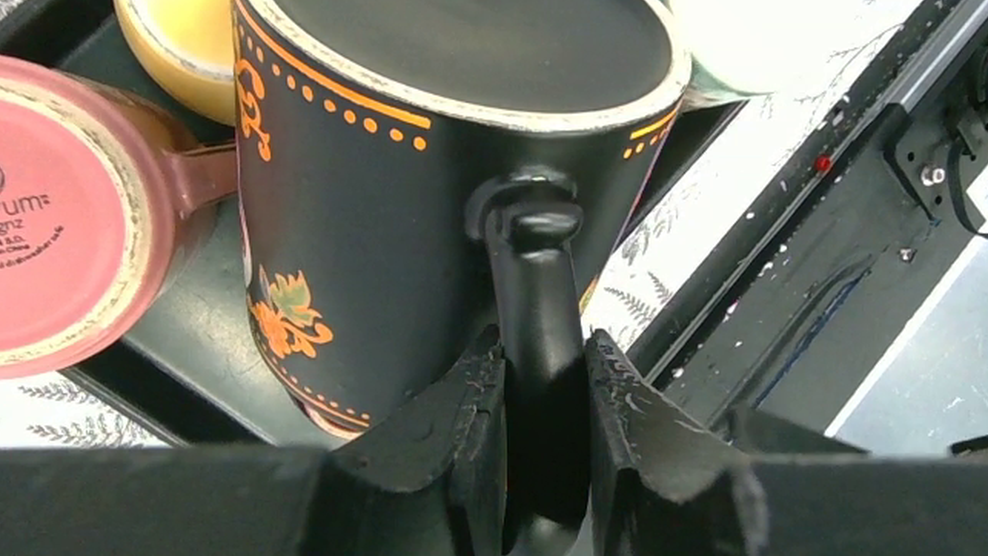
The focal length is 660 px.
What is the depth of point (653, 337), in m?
0.382
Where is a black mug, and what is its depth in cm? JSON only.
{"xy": [464, 60], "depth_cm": 13.0}
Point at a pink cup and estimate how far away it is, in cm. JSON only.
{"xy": [62, 183], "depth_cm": 17.2}
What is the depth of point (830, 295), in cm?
42.1
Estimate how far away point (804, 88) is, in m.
0.392
